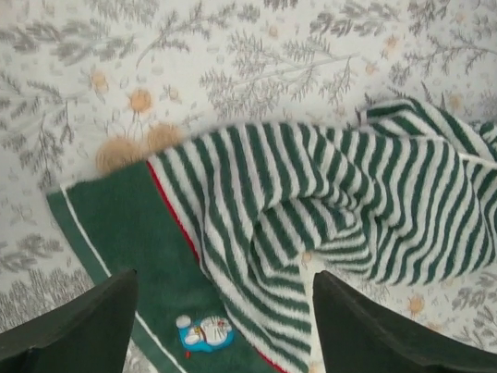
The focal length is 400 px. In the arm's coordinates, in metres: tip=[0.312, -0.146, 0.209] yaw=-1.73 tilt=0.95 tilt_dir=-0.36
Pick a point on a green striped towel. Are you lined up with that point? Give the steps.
Green striped towel: at (413, 194)
Where the gripper would land, going straight down: (165, 259)
Gap right in the image ≈ 0.229 m
Gap up in the image ≈ 0.060 m
Image right, in the arm's axes = (cos(yaw), sin(yaw)) = (cos(-1.73), sin(-1.73)) = (-0.159, -0.987)
Image up, in the arm's axes = (-sin(yaw), cos(yaw)) = (0.987, -0.159)
Move = gap right * image right + gap up * image up = 0.229 * (-0.159, -0.987) + 0.060 * (0.987, -0.159) = (0.023, -0.236) m
Goal = tip + move = (0.312, -0.146) + (0.023, -0.236) = (0.335, -0.382) m
Length of the move = sqrt(0.023^2 + (-0.236)^2) = 0.237 m
Lined up (within 0.02 m)? 0.237 >= 0.02, so no
